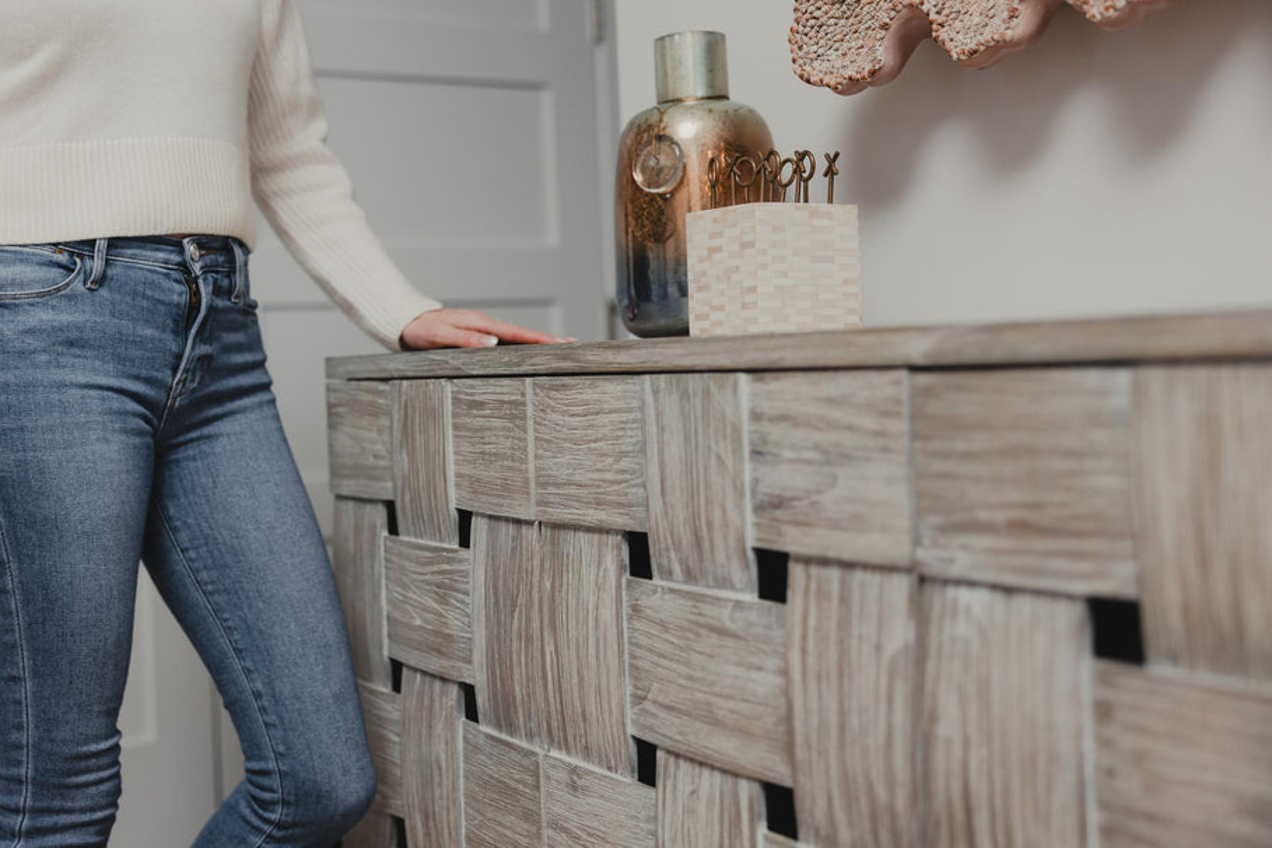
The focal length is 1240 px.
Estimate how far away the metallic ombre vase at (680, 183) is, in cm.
102.1
